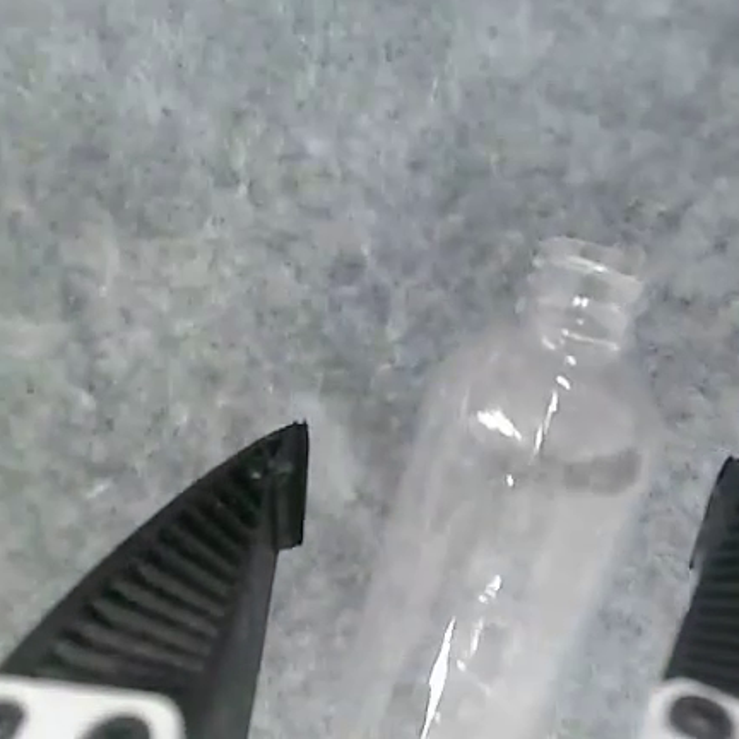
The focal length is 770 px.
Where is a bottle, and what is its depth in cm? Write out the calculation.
Location: (529, 472)
Edge pixels: (406, 472), (622, 538)
Apparent span = sqrt((622 - 406)**2 + (538 - 472)**2) = 226 px
Real span ~ 5.3 cm
Depth = focal length * real span / apparent span = 770 * 5.3 / 226 = 18.1 cm
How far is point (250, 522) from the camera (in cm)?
10.4
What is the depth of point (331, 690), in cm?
19.1
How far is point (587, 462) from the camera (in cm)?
16.9
